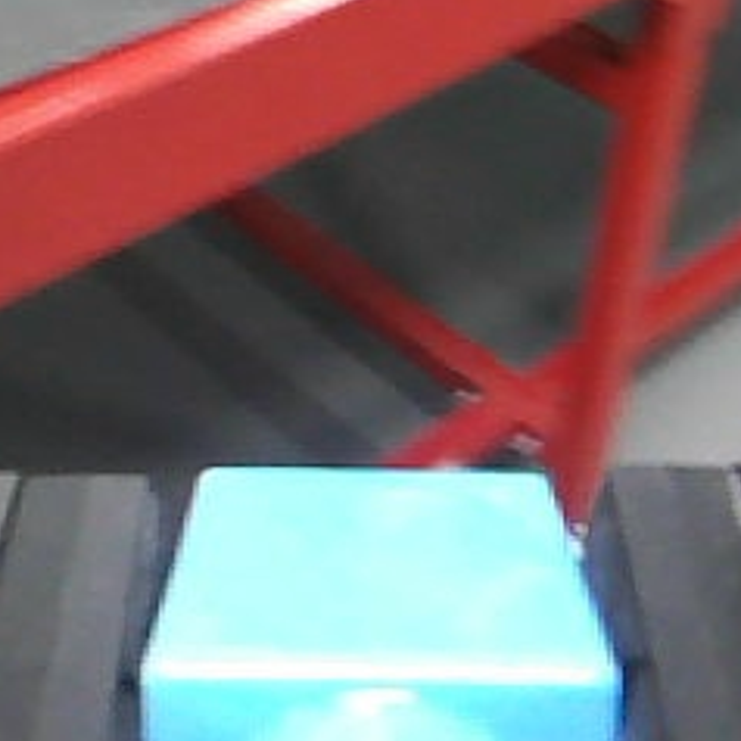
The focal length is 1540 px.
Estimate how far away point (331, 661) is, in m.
0.10
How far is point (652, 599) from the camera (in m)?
0.10
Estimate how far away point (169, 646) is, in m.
0.10
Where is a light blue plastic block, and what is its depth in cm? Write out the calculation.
Location: (381, 677)
Edge pixels: (144, 716), (618, 716)
Size in pixels = 618 - 144 = 474 px
Physical size ≈ 2.9 cm
Distance from the camera = focal length * physical size / size in pixels = 1540 * 2.9 / 474 = 9.4 cm
